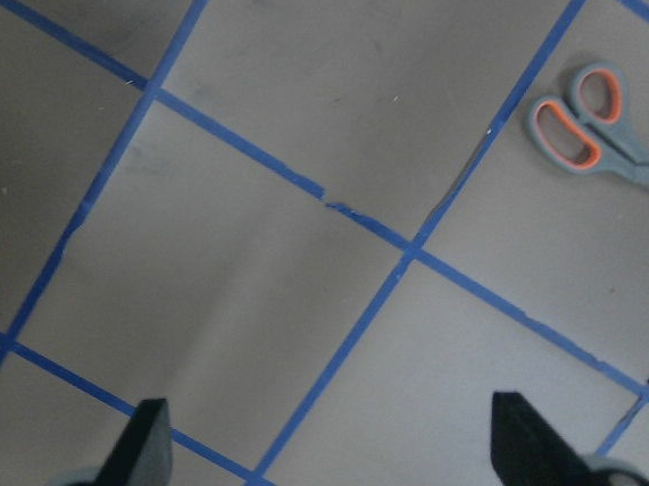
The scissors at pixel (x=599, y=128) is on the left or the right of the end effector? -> right
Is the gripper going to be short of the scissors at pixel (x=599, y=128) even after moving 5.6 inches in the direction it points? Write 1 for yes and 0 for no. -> 1
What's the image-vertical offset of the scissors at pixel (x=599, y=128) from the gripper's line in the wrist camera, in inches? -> up by 3.9 inches
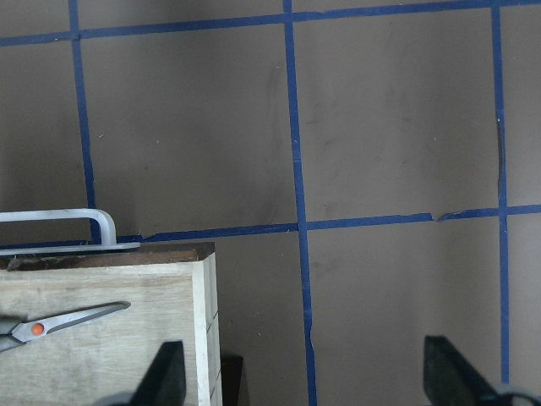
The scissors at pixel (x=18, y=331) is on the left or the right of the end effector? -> left
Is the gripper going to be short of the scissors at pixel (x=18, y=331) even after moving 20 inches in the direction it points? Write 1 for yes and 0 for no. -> 0
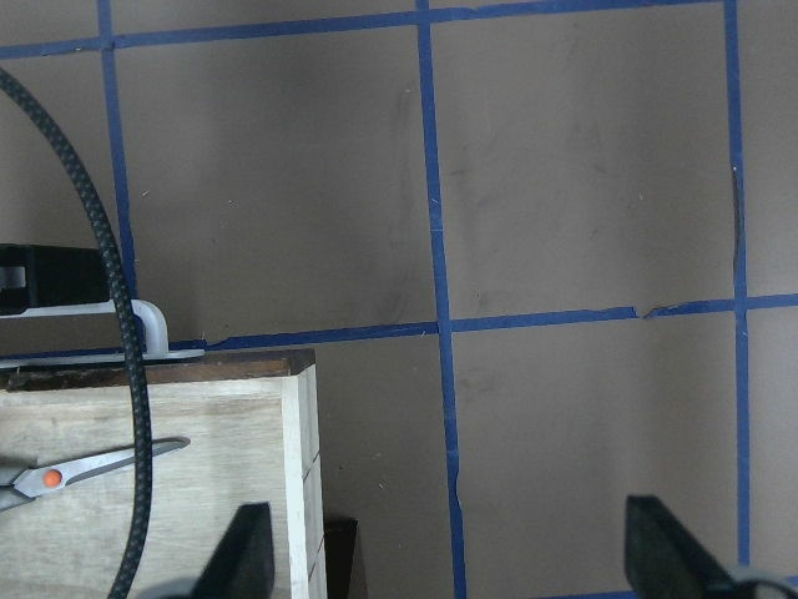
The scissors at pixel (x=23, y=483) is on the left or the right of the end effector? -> left
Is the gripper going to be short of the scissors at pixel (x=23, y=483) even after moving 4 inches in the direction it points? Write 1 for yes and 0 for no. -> 1
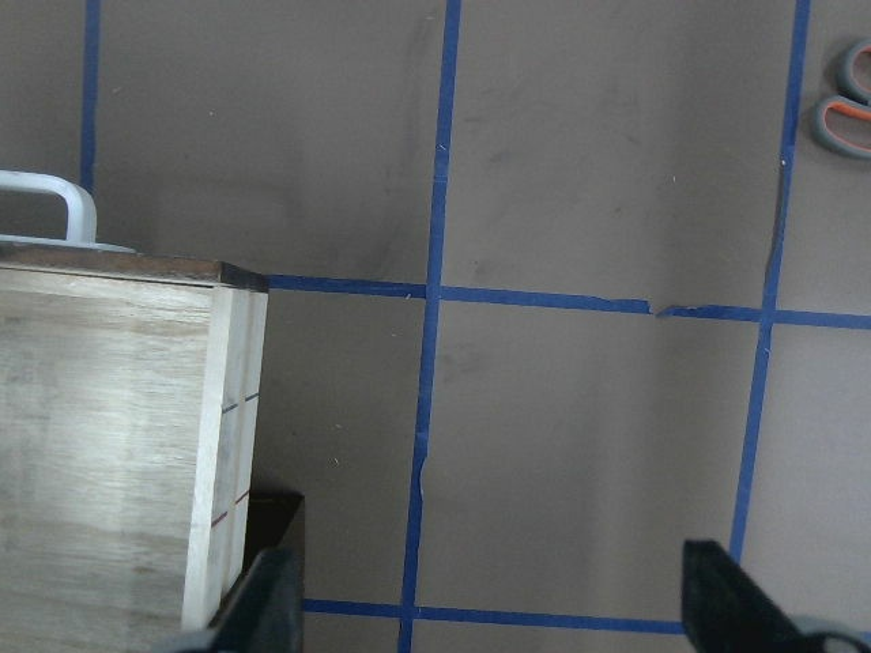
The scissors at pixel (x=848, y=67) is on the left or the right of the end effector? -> right
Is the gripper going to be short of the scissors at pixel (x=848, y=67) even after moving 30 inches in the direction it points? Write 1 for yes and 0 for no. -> 0
